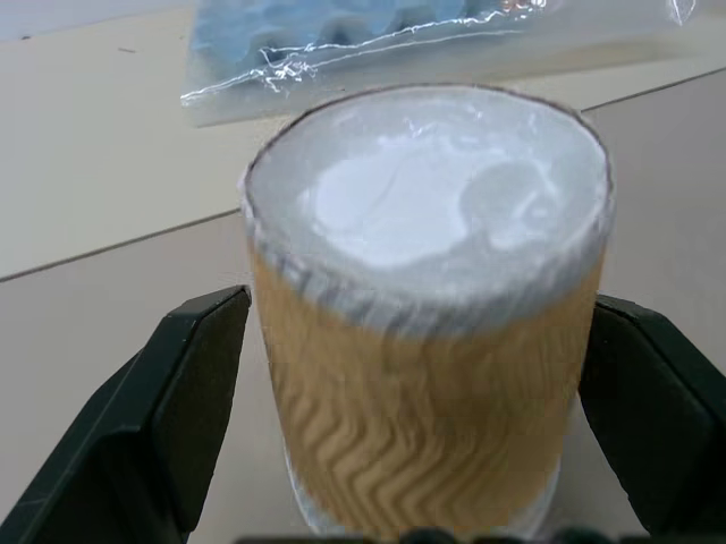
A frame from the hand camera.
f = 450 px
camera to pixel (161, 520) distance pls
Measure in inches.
2.5 inches
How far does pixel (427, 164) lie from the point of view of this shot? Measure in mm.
71 millimetres
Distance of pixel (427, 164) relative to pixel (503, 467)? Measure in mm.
49 millimetres
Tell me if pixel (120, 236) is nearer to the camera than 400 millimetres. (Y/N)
Y
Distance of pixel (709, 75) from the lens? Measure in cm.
24.1 centimetres
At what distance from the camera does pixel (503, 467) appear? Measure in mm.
68 millimetres
